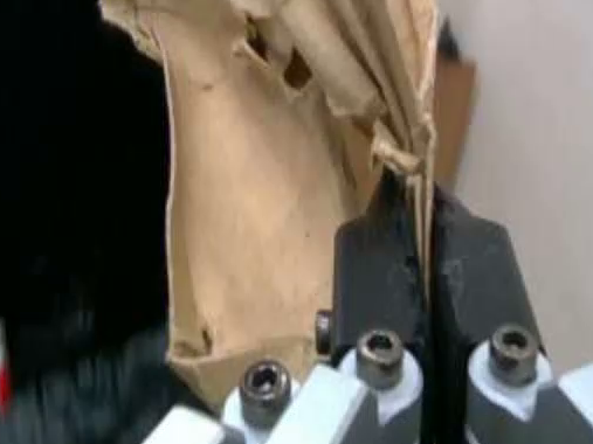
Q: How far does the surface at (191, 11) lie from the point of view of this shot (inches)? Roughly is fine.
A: 7 inches.
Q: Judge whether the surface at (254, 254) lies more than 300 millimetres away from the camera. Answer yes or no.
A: No.
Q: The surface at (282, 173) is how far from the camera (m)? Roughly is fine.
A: 0.15 metres.
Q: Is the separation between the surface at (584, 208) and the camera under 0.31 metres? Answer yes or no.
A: No.
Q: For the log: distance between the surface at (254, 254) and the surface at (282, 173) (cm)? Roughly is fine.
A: 2 centimetres.
